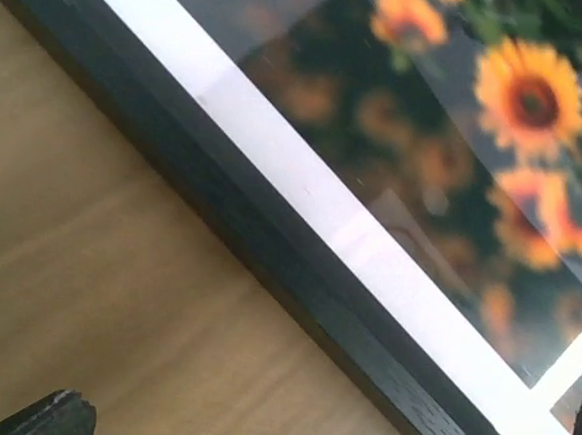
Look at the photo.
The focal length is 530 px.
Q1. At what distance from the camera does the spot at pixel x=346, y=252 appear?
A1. ~18.8 cm.

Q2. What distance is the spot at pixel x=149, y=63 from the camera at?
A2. ~18.8 cm.

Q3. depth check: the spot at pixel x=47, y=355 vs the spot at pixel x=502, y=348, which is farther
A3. The spot at pixel x=502, y=348.

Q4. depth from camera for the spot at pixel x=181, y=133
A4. ~18.4 cm.

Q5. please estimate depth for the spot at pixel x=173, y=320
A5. ~17.4 cm.

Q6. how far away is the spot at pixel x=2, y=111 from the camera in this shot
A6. ~17.8 cm.

